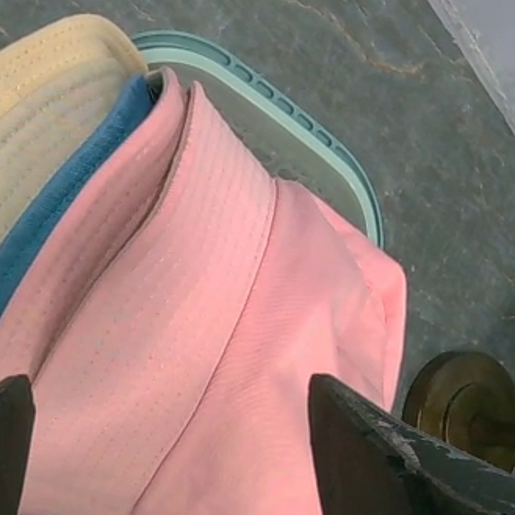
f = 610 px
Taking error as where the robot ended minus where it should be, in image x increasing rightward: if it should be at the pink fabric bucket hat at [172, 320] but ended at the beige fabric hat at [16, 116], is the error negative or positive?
negative

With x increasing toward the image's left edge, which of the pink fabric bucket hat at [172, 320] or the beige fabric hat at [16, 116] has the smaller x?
the pink fabric bucket hat

